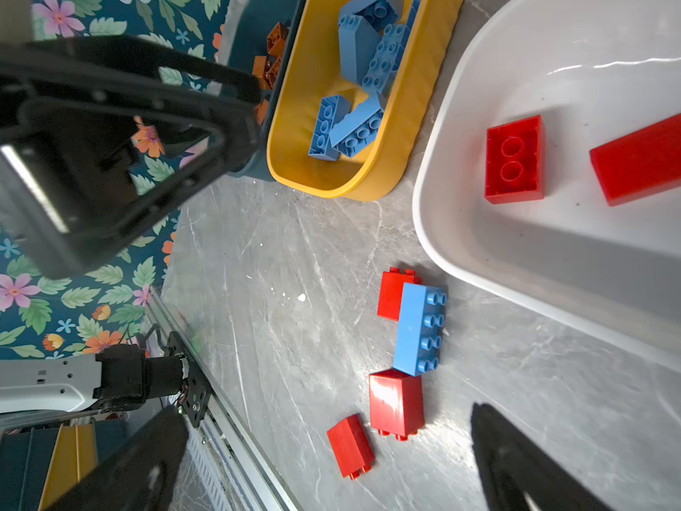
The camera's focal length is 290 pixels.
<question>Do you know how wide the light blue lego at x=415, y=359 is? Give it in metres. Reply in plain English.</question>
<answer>A grasp on the light blue lego at x=415, y=359 requires a jaw opening of about 0.034 metres.</answer>
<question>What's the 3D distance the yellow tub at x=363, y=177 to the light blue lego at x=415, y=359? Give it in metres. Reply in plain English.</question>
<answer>Going straight from the yellow tub at x=363, y=177 to the light blue lego at x=415, y=359 covers 0.138 metres.</answer>
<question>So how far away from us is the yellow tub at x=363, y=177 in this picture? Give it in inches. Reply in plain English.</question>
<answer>The depth of the yellow tub at x=363, y=177 is 9.4 inches.</answer>
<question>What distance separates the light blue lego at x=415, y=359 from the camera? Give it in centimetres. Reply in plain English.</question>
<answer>The distance between the lens and the light blue lego at x=415, y=359 is 22.1 centimetres.</answer>
